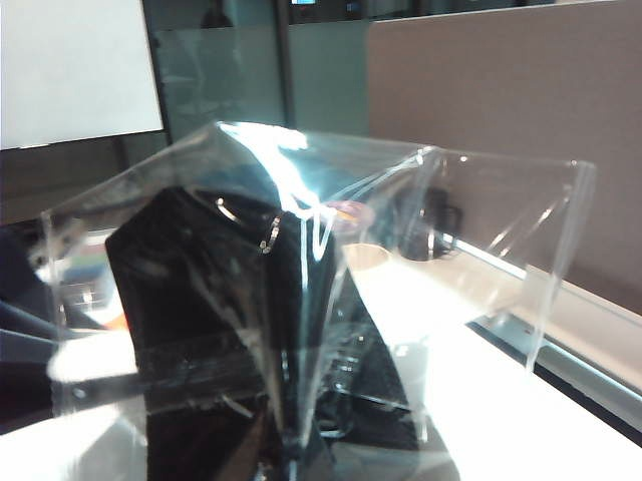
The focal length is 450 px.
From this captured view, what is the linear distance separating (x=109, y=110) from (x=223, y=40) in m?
0.78

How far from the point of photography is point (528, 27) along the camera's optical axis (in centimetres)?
51.4

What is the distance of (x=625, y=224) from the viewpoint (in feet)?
1.55

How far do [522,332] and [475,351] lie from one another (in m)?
0.07

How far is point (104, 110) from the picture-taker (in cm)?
214.4

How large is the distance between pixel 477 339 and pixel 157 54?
2.42m

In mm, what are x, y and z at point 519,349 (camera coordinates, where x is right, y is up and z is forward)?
(210, -121, 501)

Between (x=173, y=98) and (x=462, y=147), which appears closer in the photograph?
(x=462, y=147)

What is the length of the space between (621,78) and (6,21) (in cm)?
226.6

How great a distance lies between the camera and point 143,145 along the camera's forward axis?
2.41 m

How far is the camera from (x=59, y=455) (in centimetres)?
39.7

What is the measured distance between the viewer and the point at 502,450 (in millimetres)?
381

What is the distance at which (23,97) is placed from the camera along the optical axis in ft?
6.49

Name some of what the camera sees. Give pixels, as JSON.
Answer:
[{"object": "mask", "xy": [201, 300]}]

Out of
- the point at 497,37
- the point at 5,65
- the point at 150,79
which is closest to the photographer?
the point at 497,37

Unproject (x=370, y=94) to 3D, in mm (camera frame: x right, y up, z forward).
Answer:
(80, 264, 833)

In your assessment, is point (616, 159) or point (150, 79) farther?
point (150, 79)

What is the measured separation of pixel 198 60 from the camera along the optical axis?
99.54 inches
